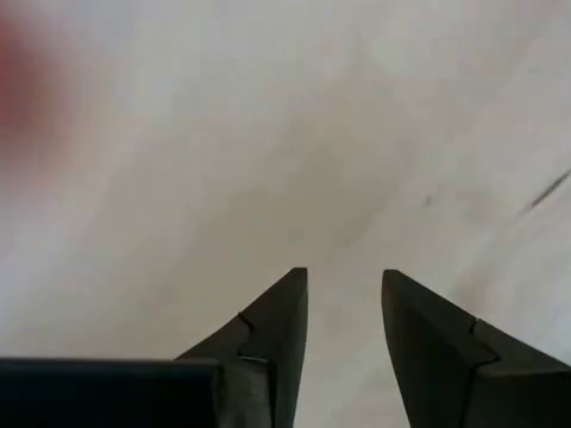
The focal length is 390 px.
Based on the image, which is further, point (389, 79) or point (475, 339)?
point (389, 79)

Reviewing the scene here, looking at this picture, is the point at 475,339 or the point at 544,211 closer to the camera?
the point at 475,339

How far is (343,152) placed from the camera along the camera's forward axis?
15.8cm

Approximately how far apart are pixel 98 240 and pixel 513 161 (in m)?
0.18

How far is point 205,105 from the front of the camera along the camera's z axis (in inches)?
6.16

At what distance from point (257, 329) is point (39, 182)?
13.8 cm

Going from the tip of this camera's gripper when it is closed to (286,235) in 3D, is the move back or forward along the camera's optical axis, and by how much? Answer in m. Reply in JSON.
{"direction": "forward", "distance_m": 0.055}

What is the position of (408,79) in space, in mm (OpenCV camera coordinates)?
(50, -55, 153)

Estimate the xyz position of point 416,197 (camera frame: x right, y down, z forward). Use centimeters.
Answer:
(5.6, -0.7, 16.0)

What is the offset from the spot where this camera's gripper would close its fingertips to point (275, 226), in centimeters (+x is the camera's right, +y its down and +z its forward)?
(-2.1, -1.5, 5.4)

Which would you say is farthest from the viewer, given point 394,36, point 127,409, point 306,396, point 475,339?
point 306,396

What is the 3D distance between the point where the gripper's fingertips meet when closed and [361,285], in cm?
6.1

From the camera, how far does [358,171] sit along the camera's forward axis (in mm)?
159

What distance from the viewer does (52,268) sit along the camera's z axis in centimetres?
16.7

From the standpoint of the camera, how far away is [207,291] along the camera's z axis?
167 millimetres

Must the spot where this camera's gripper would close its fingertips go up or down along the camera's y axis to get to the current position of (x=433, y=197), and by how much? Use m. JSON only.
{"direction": "up", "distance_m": 0.027}

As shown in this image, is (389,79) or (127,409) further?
(389,79)

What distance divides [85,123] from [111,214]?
0.04 metres

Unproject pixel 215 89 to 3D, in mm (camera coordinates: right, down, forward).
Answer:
(-28, -50, 156)

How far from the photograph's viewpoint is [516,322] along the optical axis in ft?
0.55

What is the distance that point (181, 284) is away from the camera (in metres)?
0.17

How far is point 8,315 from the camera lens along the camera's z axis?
0.559 ft

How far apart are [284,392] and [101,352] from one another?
13.3 centimetres

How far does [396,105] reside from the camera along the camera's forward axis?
0.15m

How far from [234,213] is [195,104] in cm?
4.7

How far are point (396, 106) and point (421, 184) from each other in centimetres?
3.4

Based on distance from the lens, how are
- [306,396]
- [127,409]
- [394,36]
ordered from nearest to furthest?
[127,409] → [394,36] → [306,396]
